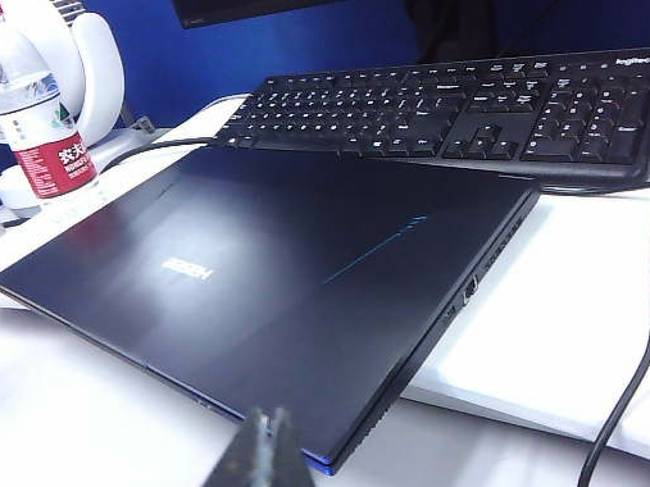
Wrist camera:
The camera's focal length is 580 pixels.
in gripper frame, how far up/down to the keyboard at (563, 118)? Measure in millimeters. 107 millimeters down
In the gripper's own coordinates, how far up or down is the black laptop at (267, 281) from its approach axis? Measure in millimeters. 158 millimeters down
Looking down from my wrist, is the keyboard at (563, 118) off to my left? no
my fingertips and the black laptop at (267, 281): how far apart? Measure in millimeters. 272 millimeters
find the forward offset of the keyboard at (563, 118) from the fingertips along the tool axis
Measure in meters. 0.356 meters
